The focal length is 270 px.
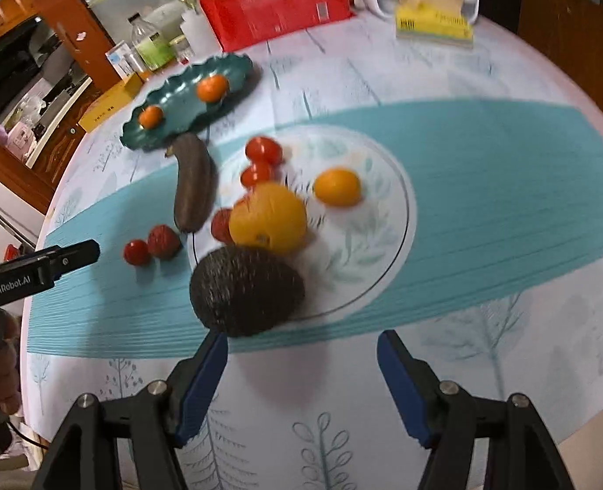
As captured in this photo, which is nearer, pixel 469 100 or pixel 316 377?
pixel 316 377

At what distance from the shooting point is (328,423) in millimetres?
146

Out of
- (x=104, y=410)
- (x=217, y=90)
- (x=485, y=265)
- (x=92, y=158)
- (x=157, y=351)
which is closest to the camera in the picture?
(x=104, y=410)

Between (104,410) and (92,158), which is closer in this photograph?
(104,410)

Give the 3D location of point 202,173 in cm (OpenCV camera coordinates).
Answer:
(-9.5, -7.0, 24.0)

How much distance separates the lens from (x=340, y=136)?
0.827 ft

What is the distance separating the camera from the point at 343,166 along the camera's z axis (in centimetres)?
23.4

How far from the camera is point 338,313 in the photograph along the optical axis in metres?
0.179

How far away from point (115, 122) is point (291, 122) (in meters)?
0.466

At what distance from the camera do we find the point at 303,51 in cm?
37.0

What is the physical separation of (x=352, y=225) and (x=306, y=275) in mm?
54

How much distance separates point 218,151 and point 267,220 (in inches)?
6.50

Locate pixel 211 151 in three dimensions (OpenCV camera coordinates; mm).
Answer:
(-106, -111, 289)

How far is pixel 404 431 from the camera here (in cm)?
13.2

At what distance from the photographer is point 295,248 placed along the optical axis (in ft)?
0.681

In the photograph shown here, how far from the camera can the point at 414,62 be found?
0.983 feet

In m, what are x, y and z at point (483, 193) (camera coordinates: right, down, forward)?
(0.157, -0.047, 0.191)

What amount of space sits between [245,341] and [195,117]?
269 mm

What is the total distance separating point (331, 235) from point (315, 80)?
0.786 ft

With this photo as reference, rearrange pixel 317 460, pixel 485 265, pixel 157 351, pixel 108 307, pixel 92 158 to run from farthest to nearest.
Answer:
pixel 92 158 > pixel 108 307 > pixel 157 351 > pixel 485 265 > pixel 317 460

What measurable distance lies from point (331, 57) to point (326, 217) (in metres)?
0.298

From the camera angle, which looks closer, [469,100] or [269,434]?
[269,434]

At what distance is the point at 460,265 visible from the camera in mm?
172
